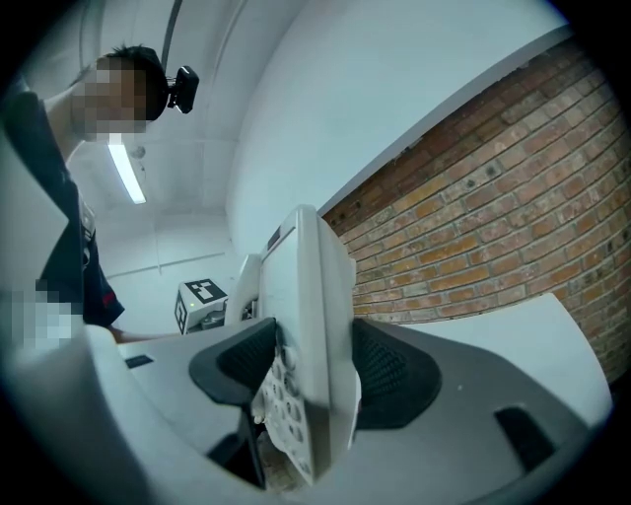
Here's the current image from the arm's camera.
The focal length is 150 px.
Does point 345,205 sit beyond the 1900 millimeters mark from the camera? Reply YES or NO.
NO
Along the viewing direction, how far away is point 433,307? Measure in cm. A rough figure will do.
50 centimeters, roughly.
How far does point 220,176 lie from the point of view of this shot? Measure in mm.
The camera is 1983 millimeters from point 220,176.
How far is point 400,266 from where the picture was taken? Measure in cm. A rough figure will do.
Depth: 59 centimeters.
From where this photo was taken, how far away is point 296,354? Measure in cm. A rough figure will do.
It's about 7 centimeters away.
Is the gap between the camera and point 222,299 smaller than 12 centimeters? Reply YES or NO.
NO
